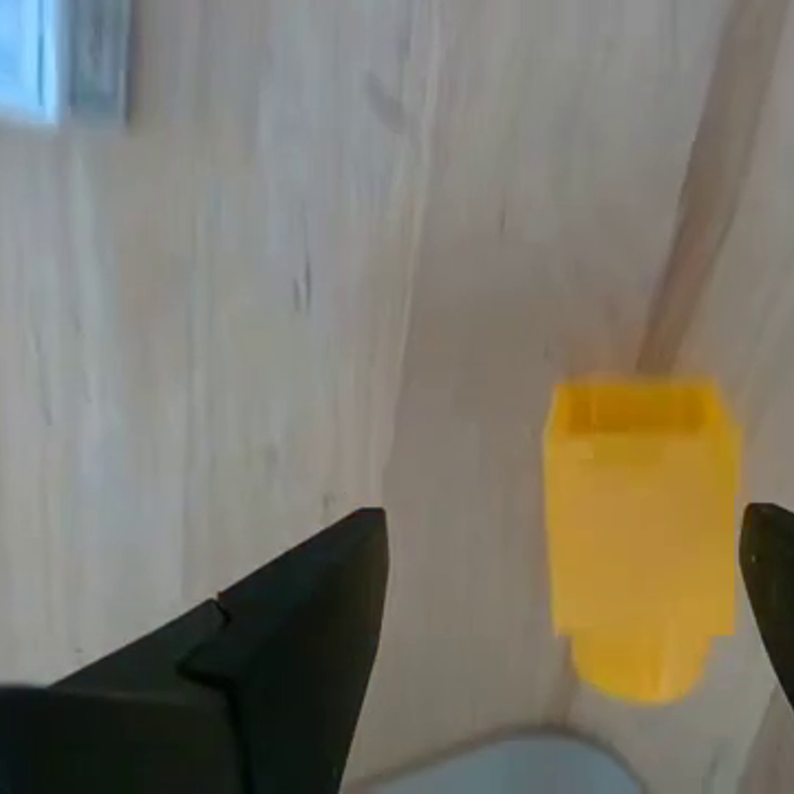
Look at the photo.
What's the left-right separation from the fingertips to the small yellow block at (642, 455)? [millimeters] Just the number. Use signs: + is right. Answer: 15
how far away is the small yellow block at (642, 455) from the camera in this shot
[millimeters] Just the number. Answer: 119
